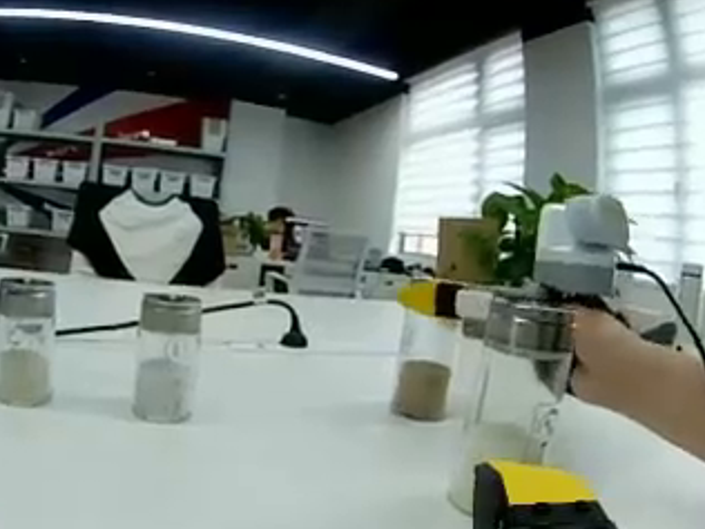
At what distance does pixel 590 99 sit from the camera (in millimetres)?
2474

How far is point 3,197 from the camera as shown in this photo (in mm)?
3842

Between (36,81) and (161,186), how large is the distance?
6.110 feet

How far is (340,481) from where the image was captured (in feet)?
0.855

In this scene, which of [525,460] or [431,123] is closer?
[525,460]

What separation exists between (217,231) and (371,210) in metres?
3.473

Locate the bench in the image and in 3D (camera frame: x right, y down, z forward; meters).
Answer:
[219, 516], at (-0.058, 0.123, 0.198)

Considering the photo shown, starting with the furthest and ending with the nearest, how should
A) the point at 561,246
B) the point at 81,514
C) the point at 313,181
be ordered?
1. the point at 313,181
2. the point at 561,246
3. the point at 81,514

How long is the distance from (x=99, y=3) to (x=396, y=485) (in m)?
4.008

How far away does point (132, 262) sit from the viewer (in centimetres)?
117.1

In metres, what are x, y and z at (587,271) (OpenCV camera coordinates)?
(0.165, 0.004, 0.296)

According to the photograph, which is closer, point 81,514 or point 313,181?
point 81,514

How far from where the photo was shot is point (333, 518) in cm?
21.7

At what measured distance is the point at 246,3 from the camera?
3.162m

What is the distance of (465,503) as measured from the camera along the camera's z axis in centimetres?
23.6

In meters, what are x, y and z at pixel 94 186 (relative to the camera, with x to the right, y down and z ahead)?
(-0.704, -0.223, 1.146)

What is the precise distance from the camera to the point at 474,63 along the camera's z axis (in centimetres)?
349.3

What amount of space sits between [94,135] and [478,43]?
382.3cm
